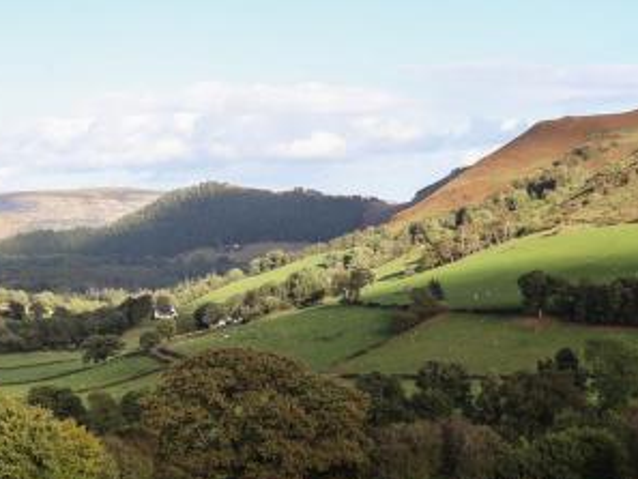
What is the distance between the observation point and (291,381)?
79435mm

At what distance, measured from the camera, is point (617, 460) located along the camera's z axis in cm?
8379

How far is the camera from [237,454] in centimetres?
7564

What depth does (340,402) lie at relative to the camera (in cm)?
7973

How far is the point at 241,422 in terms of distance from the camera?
76203 millimetres

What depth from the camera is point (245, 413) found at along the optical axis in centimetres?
7624

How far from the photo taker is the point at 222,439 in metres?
75.9

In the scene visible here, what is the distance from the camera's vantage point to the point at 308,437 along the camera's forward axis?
249 feet

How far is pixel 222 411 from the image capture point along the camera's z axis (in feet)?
253

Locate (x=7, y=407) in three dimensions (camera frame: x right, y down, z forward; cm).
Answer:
(-2660, 1444, 7471)
